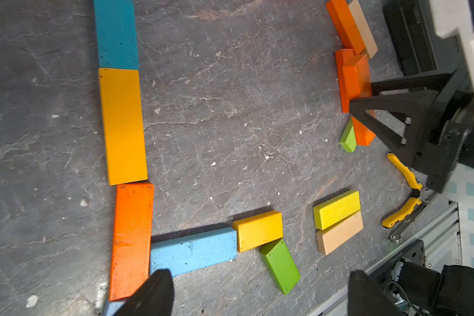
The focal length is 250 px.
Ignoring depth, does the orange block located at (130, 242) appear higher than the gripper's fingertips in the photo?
Yep.

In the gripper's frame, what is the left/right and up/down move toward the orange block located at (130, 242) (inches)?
Left 4.2in, down 3.0in.

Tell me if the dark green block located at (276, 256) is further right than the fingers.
Yep.

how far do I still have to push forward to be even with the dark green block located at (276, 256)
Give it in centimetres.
14.3cm.

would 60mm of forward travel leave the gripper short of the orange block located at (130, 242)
Yep.

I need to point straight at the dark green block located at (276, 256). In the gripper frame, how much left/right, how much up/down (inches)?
Right 0.8in, down 6.1in.

